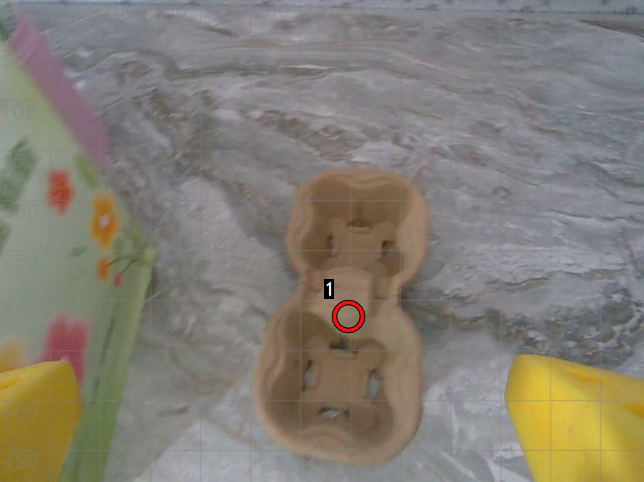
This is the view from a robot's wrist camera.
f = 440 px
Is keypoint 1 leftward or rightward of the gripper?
Right.
